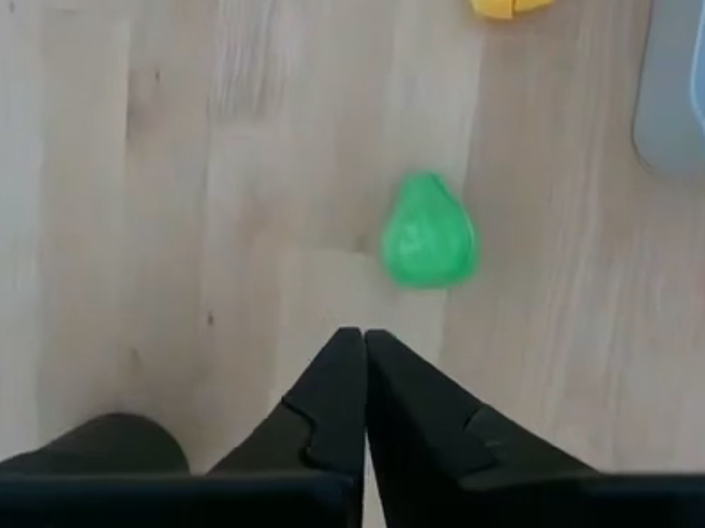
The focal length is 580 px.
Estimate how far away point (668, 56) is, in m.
0.264
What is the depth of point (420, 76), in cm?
30.5
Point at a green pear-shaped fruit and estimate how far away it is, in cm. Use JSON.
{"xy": [427, 234], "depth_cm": 27.9}
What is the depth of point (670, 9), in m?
0.269
